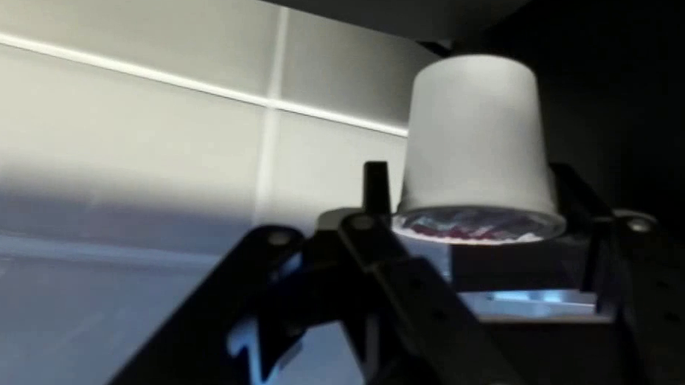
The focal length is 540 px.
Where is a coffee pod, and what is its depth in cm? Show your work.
Location: (478, 128)
Endpoints: (479, 54), (479, 245)
Size in pixels = 245 - 54 = 191 px
Actual size ≈ 5.8 cm
Distance from the camera = focal length · actual size / size in pixels = 540 · 5.8 / 191 = 16.4 cm
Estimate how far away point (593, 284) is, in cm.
13.1
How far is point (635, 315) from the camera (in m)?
0.087
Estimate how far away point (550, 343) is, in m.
0.090
